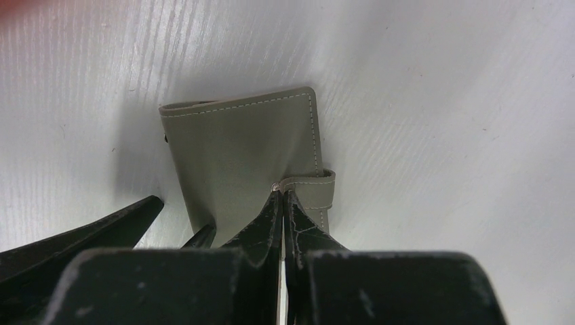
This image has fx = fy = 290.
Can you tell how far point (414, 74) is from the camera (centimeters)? Looks like 15.0 cm.
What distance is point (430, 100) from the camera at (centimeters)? It's roughly 15.6 cm from the lens.
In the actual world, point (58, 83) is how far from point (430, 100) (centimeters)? It's about 19.2 cm.
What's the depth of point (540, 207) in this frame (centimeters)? 18.8 cm from the camera.
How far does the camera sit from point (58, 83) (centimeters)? 14.6 cm or so.
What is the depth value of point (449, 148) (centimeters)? Depth: 16.8 cm.
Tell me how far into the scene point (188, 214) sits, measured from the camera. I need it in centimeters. I'd say 17.2 cm.
